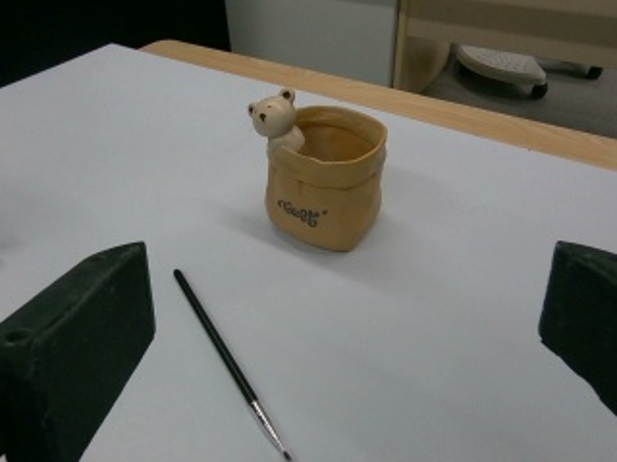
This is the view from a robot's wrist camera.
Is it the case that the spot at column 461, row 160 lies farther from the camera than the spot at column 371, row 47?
No.
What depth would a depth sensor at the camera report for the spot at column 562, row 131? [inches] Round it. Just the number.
17
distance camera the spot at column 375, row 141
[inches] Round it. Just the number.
11
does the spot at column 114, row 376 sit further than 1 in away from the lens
Yes.
